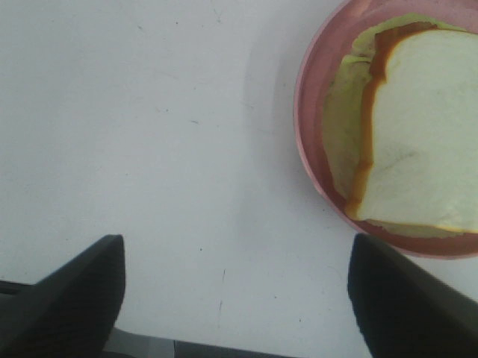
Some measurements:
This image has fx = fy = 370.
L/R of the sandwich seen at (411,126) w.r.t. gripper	right
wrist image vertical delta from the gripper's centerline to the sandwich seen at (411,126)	up: 0.3 inches
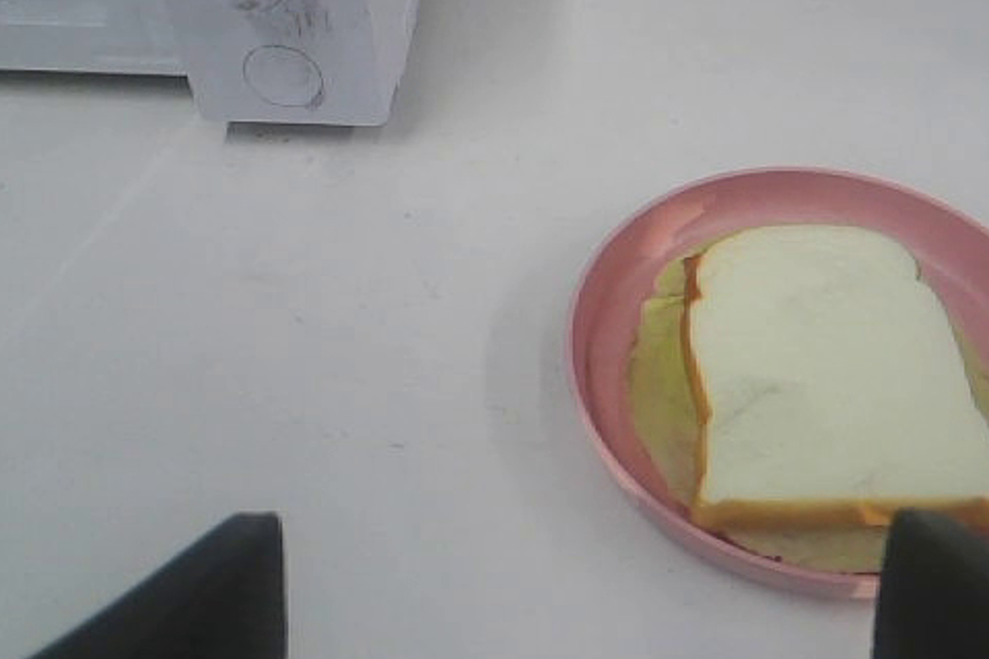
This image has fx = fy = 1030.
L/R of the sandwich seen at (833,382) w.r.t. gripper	right
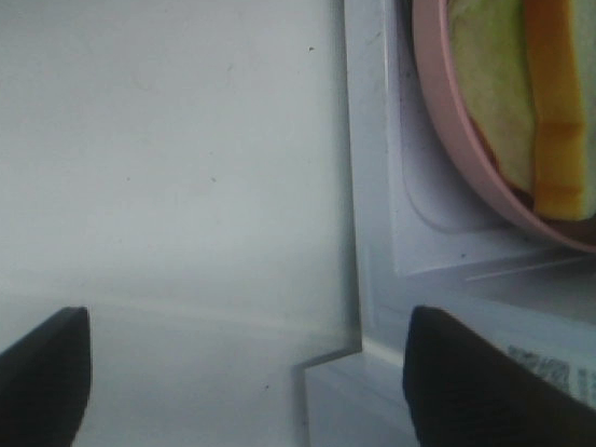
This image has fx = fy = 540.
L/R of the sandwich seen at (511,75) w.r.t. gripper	right
